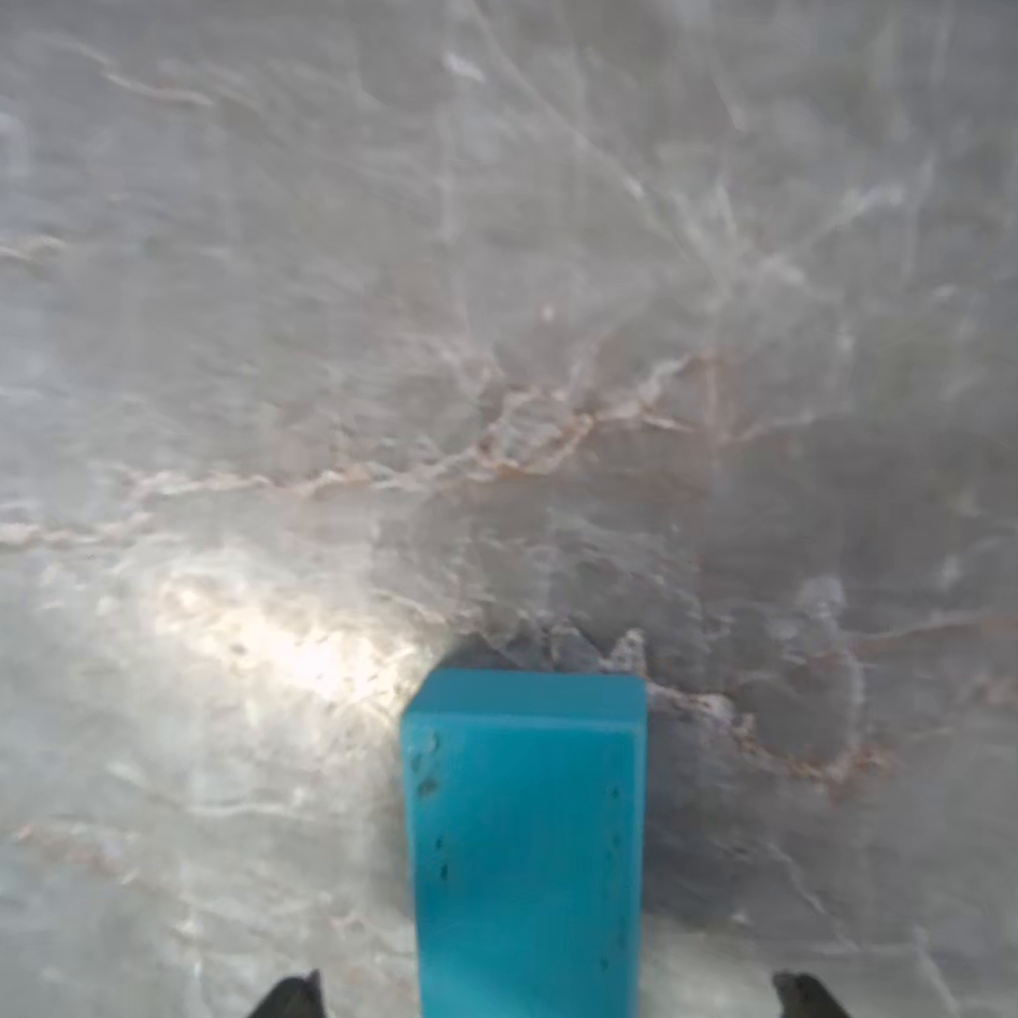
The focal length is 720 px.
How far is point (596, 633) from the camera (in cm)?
9.6
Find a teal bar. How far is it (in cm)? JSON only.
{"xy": [524, 746], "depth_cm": 8.4}
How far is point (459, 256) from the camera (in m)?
0.08
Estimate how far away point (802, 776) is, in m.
0.10
